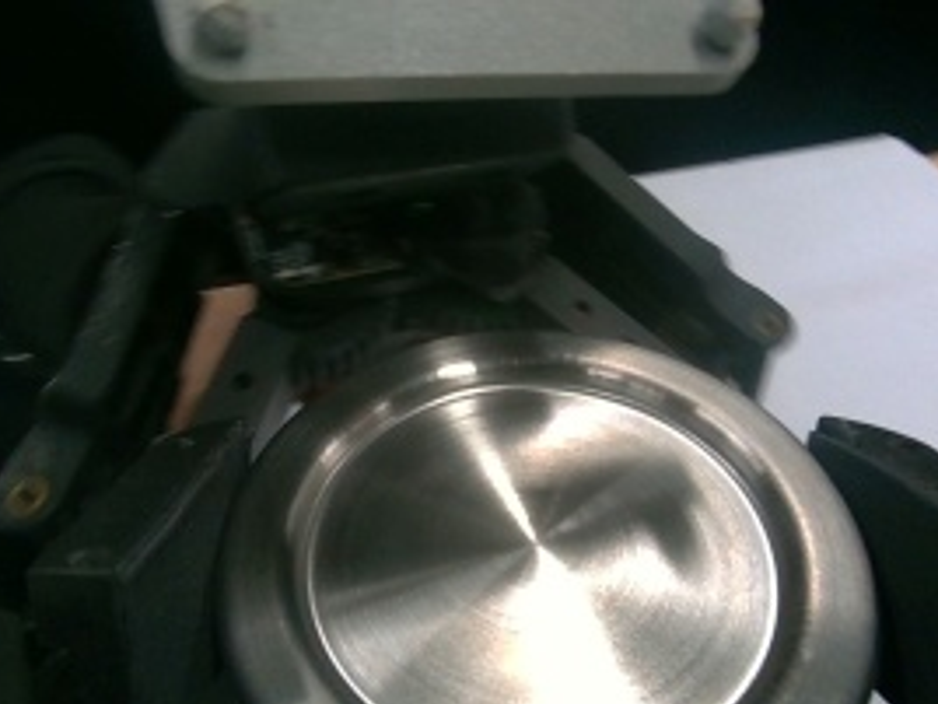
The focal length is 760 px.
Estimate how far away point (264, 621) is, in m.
0.07
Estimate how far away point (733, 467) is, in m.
0.08
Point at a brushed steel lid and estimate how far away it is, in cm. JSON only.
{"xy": [547, 604], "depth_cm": 7.5}
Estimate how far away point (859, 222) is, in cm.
47.1
